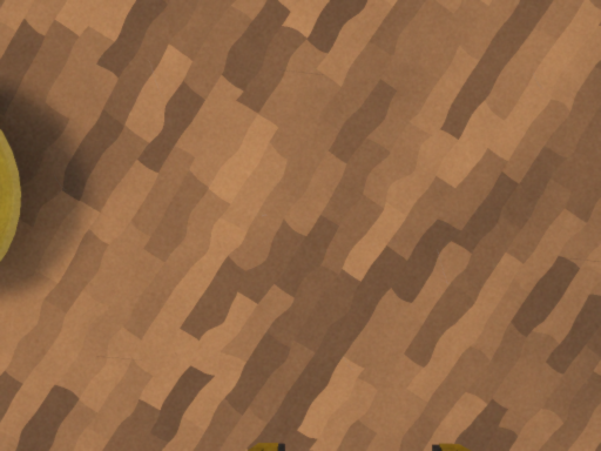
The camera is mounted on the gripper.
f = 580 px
Query: Is the spot at <256, 389> nearer than 10 cm to the camera or not?
Result: no
Query: 10 cm — is the spot at <337, 71> closer than that to the camera?
Result: no
Query: How far apart, point to point, are the spot at <256, 389> and the spot at <579, 7> (centimeters)? Just the number.
Result: 26.0
Query: Tell me if the spot at <54, 166> is beyond 20 cm from the camera.
Result: yes
Query: Let me know the depth of the spot at <439, 431>. Give it in centimeters. Just the number.
Result: 31.7
Query: Let me know the depth of the spot at <123, 408>. Give it in centimeters. Just the number.
Result: 30.9
Query: How far away does the spot at <579, 7> sit from the point where this was shot (centimeters)? Just the number.
Result: 29.4
Query: Camera-to-spot at <168, 65> range (centimeters)? Just the number.
Result: 29.1
